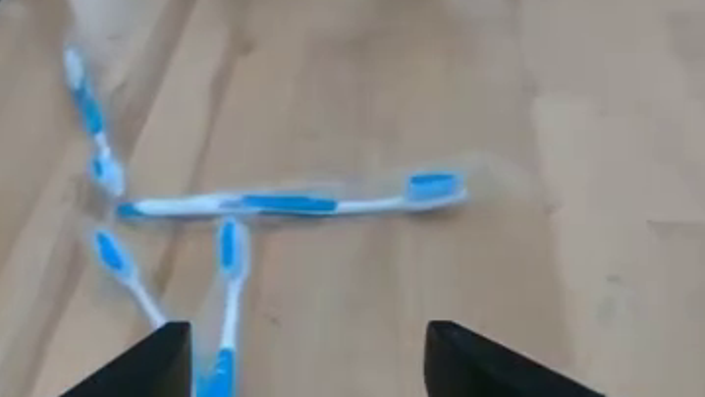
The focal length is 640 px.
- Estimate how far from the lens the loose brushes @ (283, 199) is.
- 33.4 centimeters
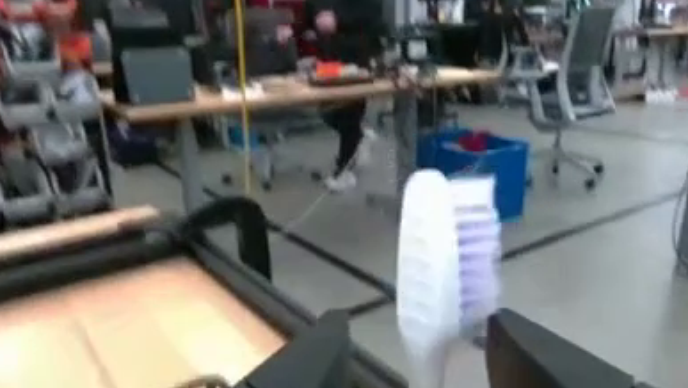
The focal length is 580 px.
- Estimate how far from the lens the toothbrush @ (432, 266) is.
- 11.2 centimeters
